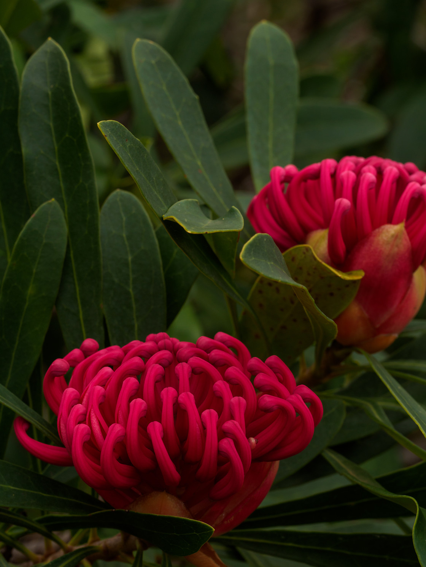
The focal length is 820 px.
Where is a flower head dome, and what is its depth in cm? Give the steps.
Position in the image: (175, 424)
Opposite edges: (16, 419), (312, 432)
Apparent span = sqrt((312 - 16)**2 + (432 - 419)**2) = 296 px
Physical span ~ 8.6 cm
Depth = focal length * physical span / apparent span = 820 * 8.6 / 296 = 23.8 cm
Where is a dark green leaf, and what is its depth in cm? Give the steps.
Position in the image: (64, 184)
Opposite edges: (42, 46), (89, 336)
Apparent span = sqrt((89 - 42)**2 + (336 - 46)**2) = 294 px
Physical span ~ 10.0 cm
Depth = focal length * physical span / apparent span = 820 * 10.0 / 294 = 27.9 cm
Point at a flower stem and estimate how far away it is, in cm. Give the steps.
Position in the image: (324, 366)
Opposite edges: (298, 383), (350, 347)
Apparent span = sqrt((350 - 298)**2 + (383 - 347)**2) = 63 px
Physical span ~ 2.3 cm
Depth = focal length * physical span / apparent span = 820 * 2.3 / 63 = 29.9 cm
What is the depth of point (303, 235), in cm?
27.9
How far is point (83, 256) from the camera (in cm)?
28.2
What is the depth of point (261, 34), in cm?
34.1
